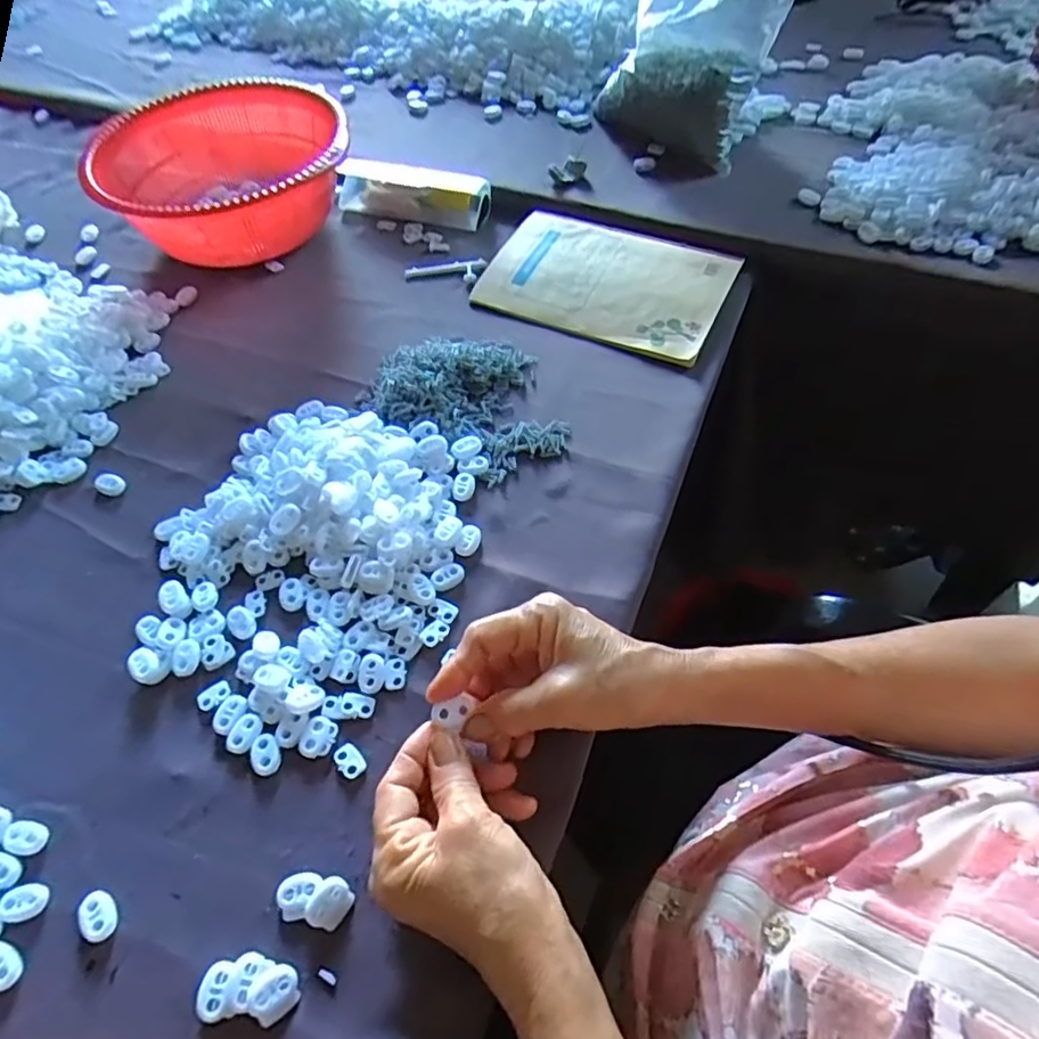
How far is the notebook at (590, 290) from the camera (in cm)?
58.5
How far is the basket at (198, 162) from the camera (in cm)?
63.5
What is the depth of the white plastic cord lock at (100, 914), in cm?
32.2
